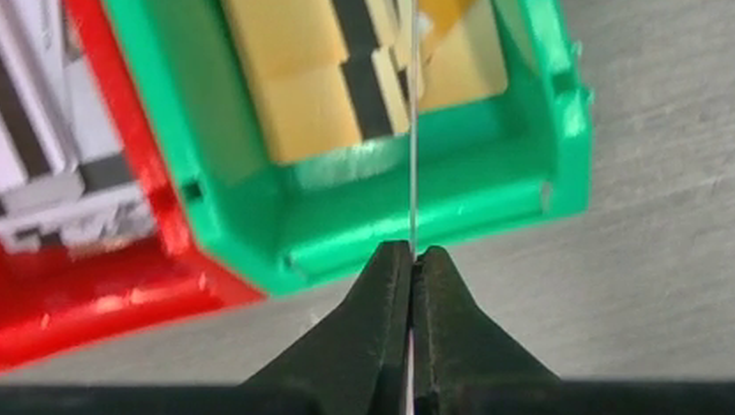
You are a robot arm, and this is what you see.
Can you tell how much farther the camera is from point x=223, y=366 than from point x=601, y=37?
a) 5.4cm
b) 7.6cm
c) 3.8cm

a

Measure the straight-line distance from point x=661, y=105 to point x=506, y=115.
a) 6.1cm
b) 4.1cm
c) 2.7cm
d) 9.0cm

a

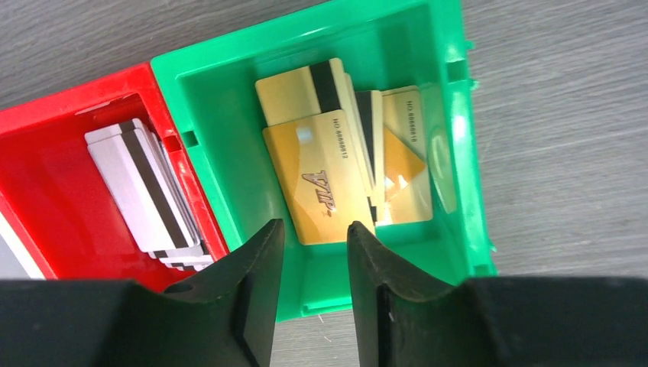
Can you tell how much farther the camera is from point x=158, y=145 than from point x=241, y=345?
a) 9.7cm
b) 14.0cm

b

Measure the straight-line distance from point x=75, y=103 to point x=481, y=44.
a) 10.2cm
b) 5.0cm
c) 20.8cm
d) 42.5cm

c

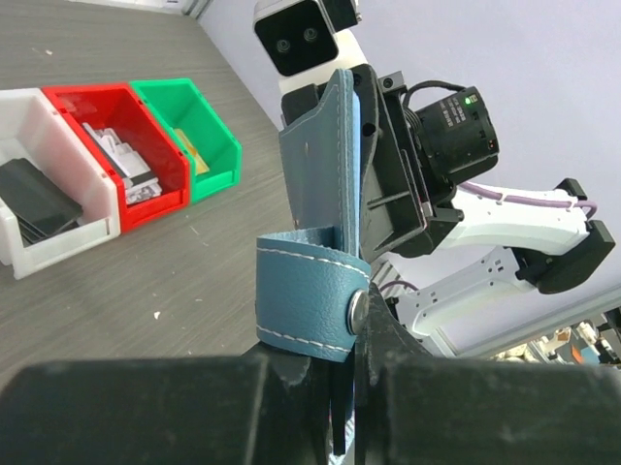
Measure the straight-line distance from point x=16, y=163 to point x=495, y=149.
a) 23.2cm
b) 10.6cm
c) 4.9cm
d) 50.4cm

d

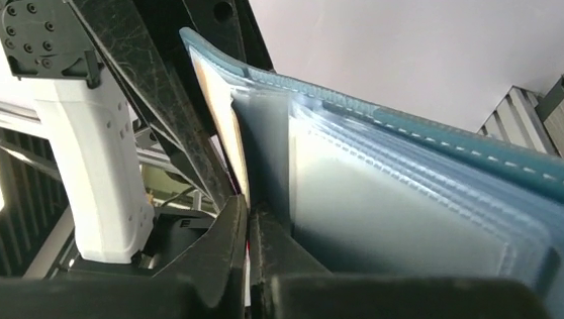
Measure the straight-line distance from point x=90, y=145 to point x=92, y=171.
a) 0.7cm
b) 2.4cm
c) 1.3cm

b

